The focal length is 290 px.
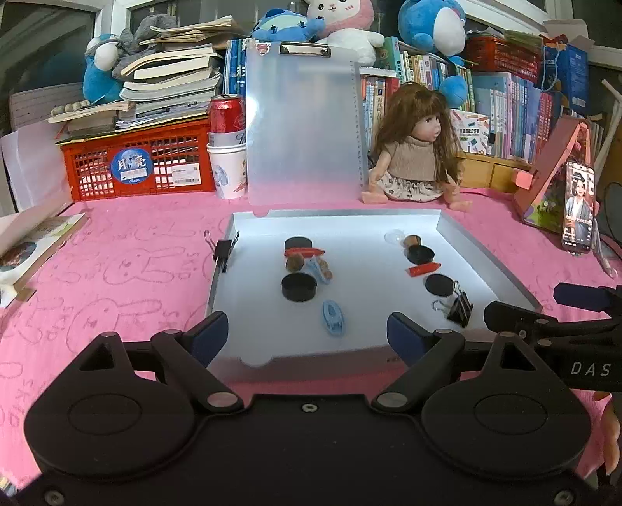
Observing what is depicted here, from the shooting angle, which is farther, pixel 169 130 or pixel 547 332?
pixel 169 130

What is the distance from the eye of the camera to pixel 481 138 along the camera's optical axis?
0.572 meters

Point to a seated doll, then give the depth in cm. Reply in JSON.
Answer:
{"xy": [416, 152], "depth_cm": 50.5}

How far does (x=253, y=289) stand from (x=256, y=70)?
0.411m

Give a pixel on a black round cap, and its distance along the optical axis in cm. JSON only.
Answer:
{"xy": [298, 287], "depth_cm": 27.6}

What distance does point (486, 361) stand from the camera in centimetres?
6.9

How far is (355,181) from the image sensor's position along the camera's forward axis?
526 millimetres

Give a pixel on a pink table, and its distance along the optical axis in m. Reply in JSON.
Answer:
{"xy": [117, 273], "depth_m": 0.300}

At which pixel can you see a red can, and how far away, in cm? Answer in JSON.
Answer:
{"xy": [226, 115], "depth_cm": 43.1}

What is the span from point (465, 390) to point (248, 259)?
29.5 centimetres

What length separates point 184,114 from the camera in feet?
1.501

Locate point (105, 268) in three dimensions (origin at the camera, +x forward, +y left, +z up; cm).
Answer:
(30.7, 26.2, -3.0)

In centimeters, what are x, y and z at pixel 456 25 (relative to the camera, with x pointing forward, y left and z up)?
(48.7, -36.0, 53.6)

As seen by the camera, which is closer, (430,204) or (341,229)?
(341,229)

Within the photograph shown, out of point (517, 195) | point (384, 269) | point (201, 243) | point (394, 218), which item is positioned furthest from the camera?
point (517, 195)

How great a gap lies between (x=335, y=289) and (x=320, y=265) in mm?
41

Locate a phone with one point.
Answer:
(579,208)

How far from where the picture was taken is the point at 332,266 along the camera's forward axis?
326 mm

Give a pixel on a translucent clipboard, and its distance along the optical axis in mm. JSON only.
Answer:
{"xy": [303, 129], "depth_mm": 503}

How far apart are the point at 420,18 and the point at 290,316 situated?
0.672 metres

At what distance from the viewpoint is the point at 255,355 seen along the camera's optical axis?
21.6cm

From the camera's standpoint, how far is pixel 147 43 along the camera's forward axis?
1.410 ft

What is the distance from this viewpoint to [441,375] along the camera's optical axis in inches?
2.74
